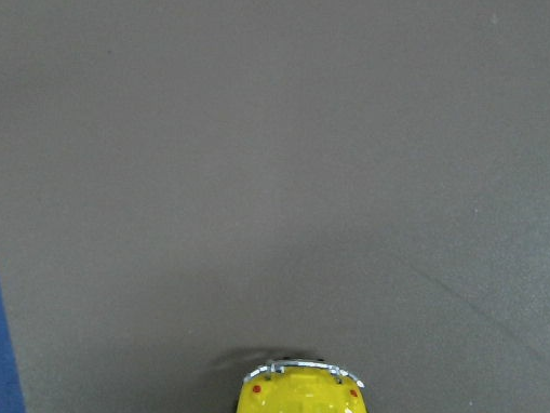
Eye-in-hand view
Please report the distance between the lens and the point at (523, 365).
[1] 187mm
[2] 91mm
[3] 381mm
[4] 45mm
1
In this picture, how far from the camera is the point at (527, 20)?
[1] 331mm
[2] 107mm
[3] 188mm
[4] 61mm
3
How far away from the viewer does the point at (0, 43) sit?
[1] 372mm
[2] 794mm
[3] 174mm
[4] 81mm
3
